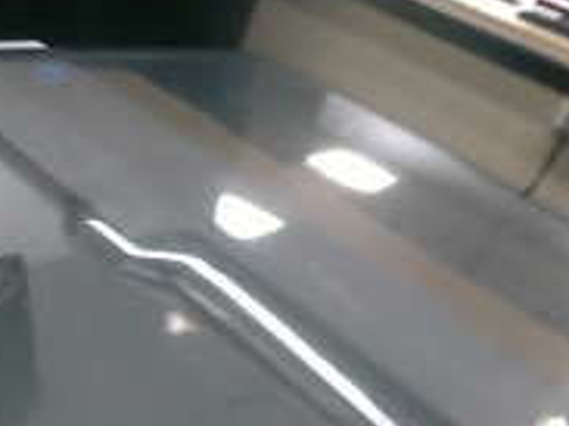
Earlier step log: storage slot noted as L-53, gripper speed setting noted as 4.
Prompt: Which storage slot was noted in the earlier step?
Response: Slot L-53

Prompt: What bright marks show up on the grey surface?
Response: There are bright white patches that look like reflections of lights, along with a long, bent white streak.

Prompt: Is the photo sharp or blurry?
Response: The photo is blurry, with soft edges throughout.

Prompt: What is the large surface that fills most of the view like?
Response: It is a smooth, glossy grey surface that looks shiny enough to mirror its surroundings.

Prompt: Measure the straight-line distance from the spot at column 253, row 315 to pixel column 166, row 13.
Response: 1.36 m.

